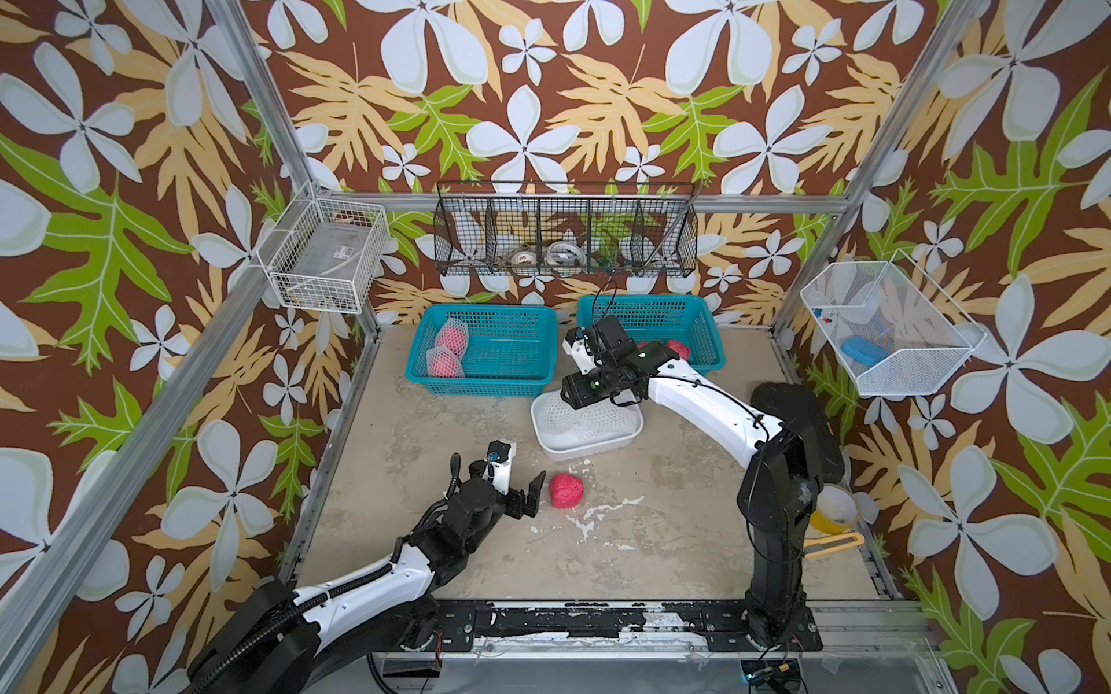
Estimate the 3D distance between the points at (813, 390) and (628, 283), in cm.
55.9
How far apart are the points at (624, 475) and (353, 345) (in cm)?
82.1
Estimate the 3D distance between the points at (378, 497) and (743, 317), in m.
1.08
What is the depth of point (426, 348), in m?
1.08
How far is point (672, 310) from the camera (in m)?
1.19
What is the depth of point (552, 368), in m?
1.00
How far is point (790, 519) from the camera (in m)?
0.51
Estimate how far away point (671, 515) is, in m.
0.90
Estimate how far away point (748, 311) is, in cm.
123.2
